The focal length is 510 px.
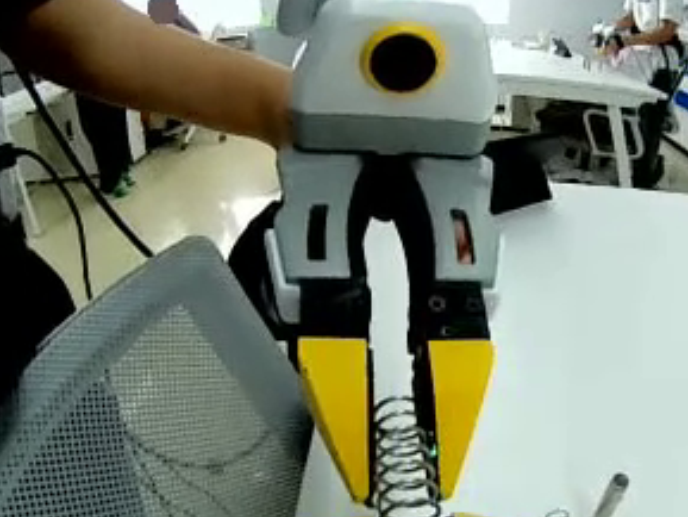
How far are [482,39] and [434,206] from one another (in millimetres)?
62

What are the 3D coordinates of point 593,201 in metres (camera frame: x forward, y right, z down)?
(0.720, 0.390, -0.094)

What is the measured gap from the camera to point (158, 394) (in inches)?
11.54

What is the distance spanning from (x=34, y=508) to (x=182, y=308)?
0.163 meters

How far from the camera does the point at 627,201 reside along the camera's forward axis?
0.721 metres

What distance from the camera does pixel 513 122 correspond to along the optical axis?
3.884 m

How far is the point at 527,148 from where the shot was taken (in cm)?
65.7

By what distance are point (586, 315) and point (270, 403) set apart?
1.051 feet

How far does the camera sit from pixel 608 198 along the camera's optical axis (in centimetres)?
73.2

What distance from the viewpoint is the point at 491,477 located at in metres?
0.311

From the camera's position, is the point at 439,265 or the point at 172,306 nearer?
the point at 439,265

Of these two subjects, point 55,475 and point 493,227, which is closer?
point 493,227

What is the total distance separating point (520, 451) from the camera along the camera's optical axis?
1.074ft

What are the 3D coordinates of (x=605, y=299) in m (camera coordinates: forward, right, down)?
(0.486, 0.279, 0.042)

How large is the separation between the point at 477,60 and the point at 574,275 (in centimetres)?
44.3

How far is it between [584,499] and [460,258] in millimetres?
233

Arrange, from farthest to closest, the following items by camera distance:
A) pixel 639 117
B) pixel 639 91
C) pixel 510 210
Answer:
pixel 639 117, pixel 639 91, pixel 510 210

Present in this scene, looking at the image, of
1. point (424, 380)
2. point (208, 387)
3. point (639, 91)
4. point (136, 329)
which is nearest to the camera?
point (424, 380)

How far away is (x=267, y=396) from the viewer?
370 millimetres

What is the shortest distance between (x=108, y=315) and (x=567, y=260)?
502mm

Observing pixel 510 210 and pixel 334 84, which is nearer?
pixel 334 84

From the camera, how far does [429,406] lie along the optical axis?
0.467ft

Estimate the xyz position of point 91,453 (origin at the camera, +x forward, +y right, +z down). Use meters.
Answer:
(0.239, -0.143, 0.104)
